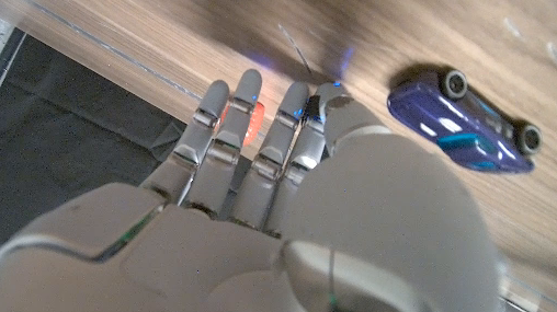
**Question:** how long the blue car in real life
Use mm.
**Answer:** The overall length of the blue car works out to 66 millimetres.

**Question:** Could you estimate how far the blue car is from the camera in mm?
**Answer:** The depth of the blue car is 103 millimetres.

